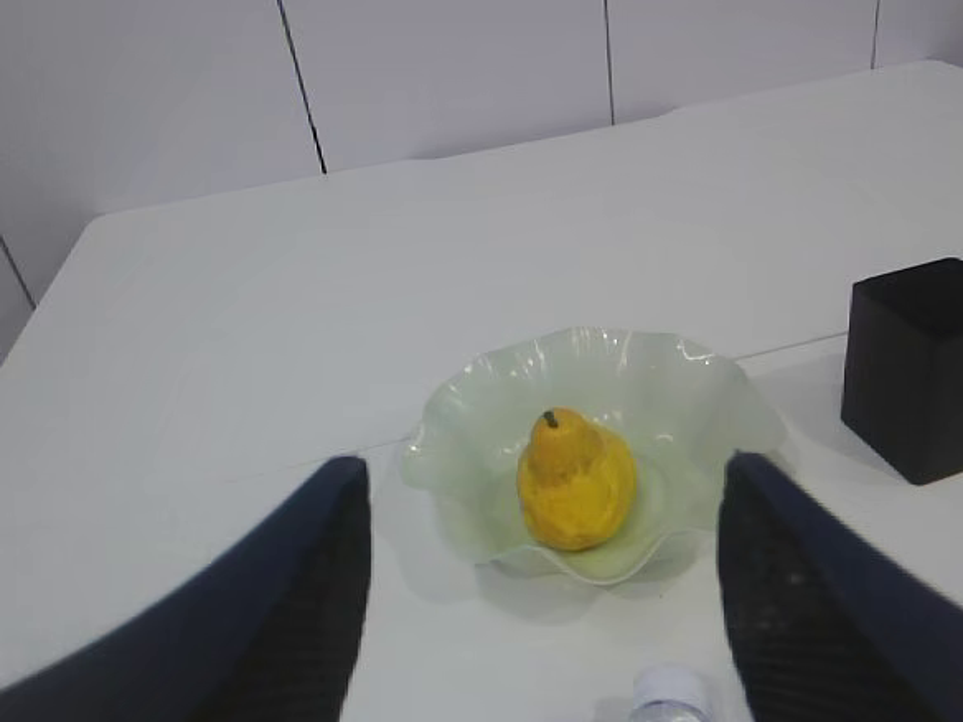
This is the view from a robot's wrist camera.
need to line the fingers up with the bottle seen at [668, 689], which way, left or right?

Pretty sure it's right.

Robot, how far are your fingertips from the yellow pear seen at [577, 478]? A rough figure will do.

It's 0.32 meters.

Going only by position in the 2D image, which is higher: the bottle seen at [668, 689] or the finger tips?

The finger tips are higher in the 2D image.

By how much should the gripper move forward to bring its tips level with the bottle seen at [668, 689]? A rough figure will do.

Still 0.16 meters.

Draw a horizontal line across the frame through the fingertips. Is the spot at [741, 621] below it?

Yes.

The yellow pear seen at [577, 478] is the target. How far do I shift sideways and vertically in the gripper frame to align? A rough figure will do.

Shift 0.02 meters right and 0.17 meters down.

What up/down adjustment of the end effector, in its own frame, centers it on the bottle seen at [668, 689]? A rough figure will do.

It's 0.20 meters down in the gripper's frame.

